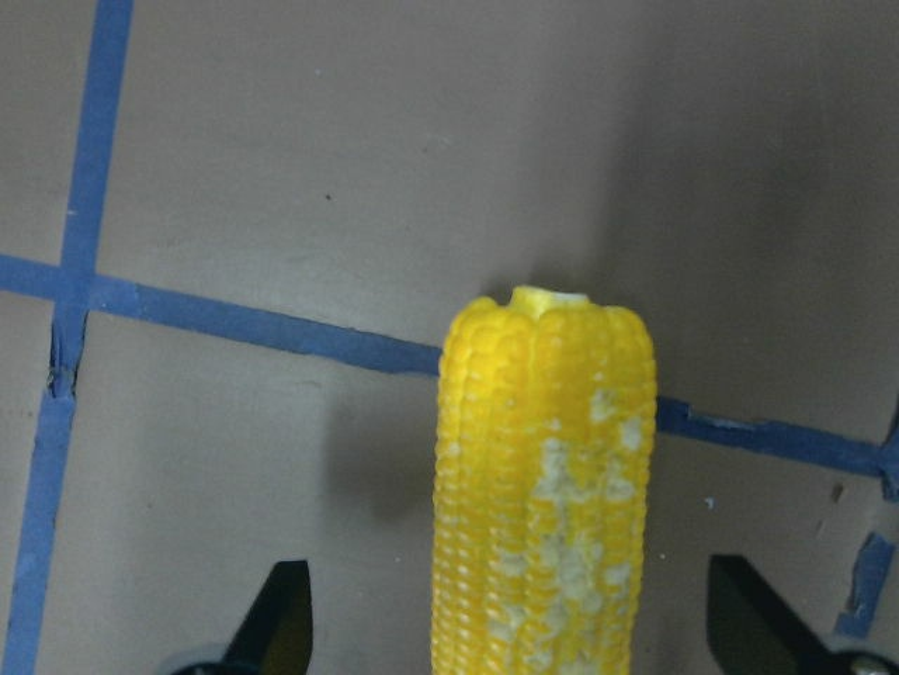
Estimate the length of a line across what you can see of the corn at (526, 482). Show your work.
Real span ≈ 4.9 cm
Opposite edges: (436, 478), (645, 488)
Span in pixels = √((645 − 436)² + (488 − 478)²) = 209 px
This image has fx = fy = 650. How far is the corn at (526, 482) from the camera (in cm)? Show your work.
Distance from the camera = focal length × real span / span in pixels = 650 × 4.9 / 209 = 15.2 cm
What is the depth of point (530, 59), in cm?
17.3
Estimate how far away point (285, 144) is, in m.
0.18
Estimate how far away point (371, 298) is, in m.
0.18
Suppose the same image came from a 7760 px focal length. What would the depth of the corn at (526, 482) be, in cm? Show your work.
Distance from the camera = focal length × real span / span in pixels = 7760 × 4.9 / 209 = 181.9 cm
